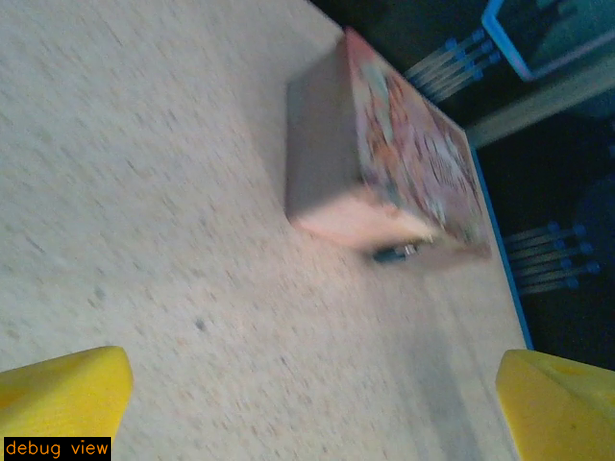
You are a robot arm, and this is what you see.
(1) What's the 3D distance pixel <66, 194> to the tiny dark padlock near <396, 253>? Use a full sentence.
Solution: The distance separating pixel <66, 194> and the tiny dark padlock near <396, 253> is roughly 276 millimeters.
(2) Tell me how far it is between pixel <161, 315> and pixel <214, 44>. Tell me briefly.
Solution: From pixel <161, 315> to pixel <214, 44> it is 246 millimeters.
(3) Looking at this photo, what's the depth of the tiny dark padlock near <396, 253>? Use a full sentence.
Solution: The distance from the camera to the tiny dark padlock near <396, 253> is 366 millimeters.
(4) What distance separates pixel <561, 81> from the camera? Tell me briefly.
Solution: The picture puts pixel <561, 81> at a depth of 736 millimeters.
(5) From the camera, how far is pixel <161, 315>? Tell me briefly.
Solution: Pixel <161, 315> lies at roughly 226 millimeters from the camera.
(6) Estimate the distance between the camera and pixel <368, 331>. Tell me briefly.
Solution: Looking through the camera, pixel <368, 331> is about 362 millimeters away.
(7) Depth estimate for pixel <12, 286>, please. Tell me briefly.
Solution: Pixel <12, 286> is at a depth of 179 millimeters.
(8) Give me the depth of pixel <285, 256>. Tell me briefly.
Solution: Pixel <285, 256> has a depth from the camera of 315 millimeters.
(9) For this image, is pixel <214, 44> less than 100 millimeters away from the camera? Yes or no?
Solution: no
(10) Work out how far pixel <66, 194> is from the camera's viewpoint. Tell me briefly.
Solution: The depth at pixel <66, 194> is 209 millimeters.
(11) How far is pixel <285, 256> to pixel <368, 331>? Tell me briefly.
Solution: Straight-line distance, pixel <285, 256> to pixel <368, 331>: 118 millimeters.
